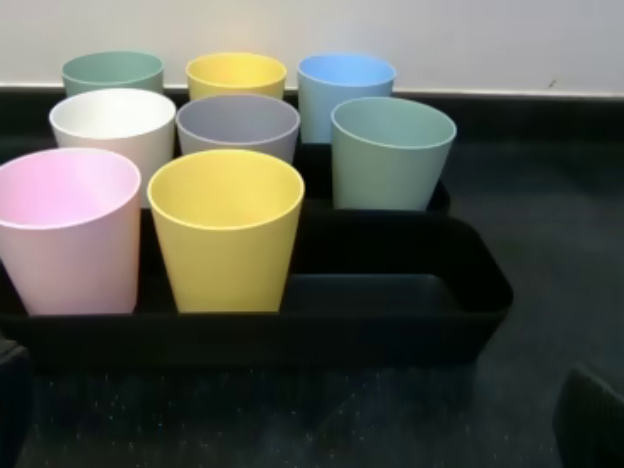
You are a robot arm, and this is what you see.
Which way, left or right in the image, would the pink cup located at (57, 199) be shoved if the pale green cup located at (408, 154) were pushed straight into it?
Answer:
Left
Which side of the pink cup located at (57, 199), right or left in the camera view, faces away from the yellow cup located at (227, 193)?
Answer:
Left
In which direction, right or left, would the pale green cup located at (408, 154) travel across the frame if it were brought toward the middle?
Answer:
Left
